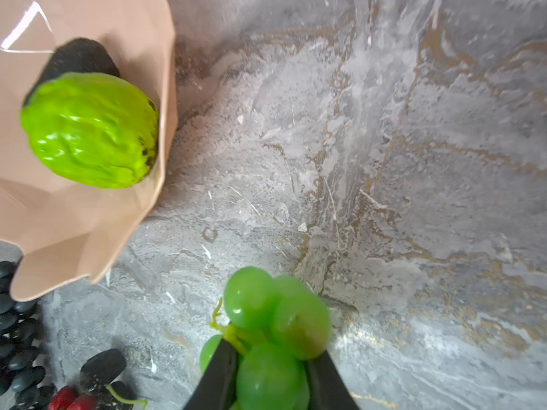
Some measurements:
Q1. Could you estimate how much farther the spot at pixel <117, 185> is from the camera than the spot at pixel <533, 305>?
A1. Approx. 4.9 cm

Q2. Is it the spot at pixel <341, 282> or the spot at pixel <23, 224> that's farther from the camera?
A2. The spot at pixel <23, 224>

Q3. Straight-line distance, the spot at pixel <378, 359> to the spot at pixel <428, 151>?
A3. Approx. 11.5 cm

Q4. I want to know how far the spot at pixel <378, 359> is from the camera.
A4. Approx. 13.7 cm

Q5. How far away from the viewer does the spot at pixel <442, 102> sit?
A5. Approx. 12.3 cm

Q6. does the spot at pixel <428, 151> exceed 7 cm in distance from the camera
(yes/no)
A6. Yes

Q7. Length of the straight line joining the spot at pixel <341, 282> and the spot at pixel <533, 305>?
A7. Approx. 8.6 cm

